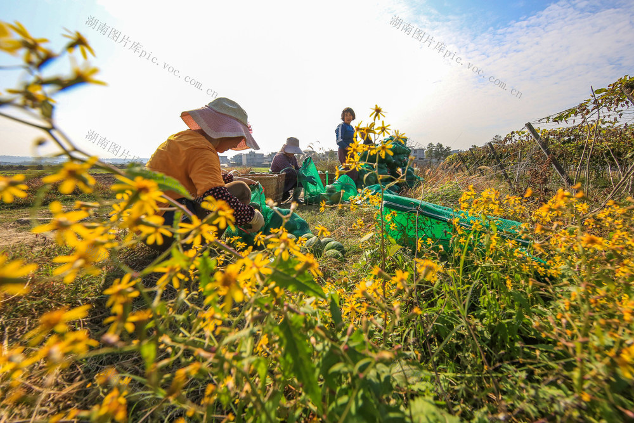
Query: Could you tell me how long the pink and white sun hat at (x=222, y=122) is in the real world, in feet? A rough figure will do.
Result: About 2 feet
